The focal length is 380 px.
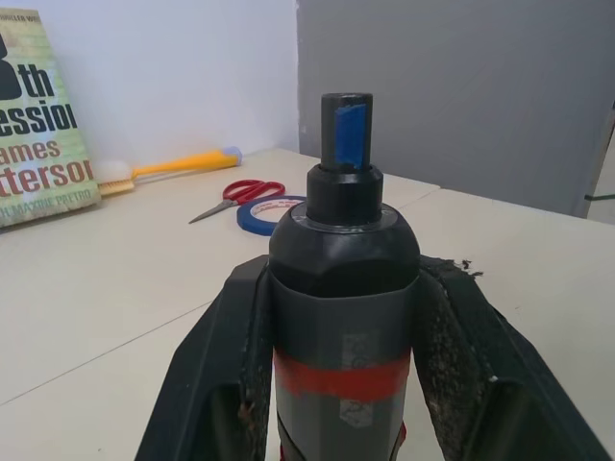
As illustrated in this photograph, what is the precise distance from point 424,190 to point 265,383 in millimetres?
489

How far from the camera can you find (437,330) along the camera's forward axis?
73 millimetres

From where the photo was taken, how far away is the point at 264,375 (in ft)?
0.23

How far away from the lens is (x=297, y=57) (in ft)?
2.47

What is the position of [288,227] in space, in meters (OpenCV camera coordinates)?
(-0.004, -0.001, 0.081)

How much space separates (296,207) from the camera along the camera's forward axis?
0.09 meters

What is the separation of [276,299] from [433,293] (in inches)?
1.29

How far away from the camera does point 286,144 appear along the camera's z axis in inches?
31.42

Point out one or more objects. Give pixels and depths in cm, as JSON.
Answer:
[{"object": "upright screwdriver", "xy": [342, 316], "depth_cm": 7.6}]

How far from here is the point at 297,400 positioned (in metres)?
0.09

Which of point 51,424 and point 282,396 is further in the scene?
point 51,424

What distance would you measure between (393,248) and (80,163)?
1.693ft

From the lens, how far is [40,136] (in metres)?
0.45

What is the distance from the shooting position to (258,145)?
750mm

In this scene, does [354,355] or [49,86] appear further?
[49,86]

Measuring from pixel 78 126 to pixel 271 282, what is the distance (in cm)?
55.3

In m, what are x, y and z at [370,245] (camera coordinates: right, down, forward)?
(0.012, 0.003, 0.075)

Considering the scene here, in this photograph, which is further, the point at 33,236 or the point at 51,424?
the point at 33,236
